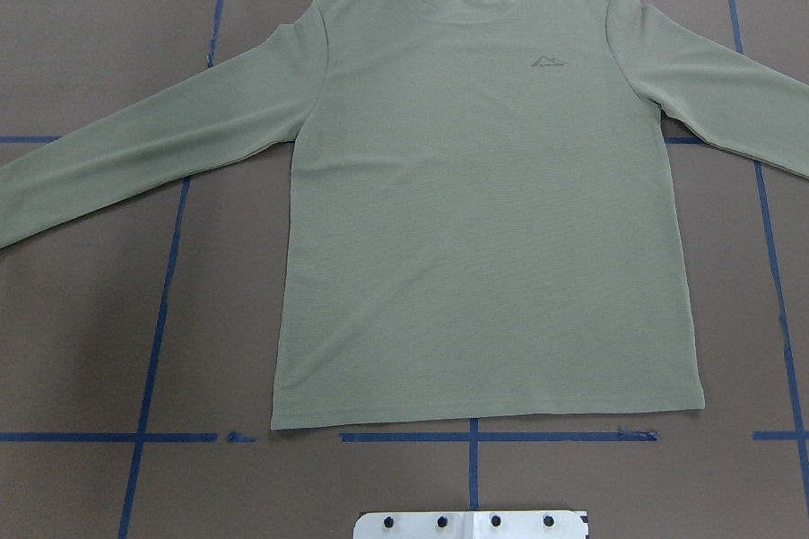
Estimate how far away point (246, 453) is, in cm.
74.6
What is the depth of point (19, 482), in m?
0.733
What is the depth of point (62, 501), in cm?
72.9
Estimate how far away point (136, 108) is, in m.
0.904
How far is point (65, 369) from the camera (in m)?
0.782
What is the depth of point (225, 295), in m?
0.817
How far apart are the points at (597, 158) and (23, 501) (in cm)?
82.2
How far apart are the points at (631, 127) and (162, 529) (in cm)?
77.6
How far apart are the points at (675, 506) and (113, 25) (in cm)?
104.6
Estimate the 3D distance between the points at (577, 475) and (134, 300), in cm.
60.3
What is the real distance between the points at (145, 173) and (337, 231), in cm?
28.4
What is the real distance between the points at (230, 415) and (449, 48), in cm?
58.7
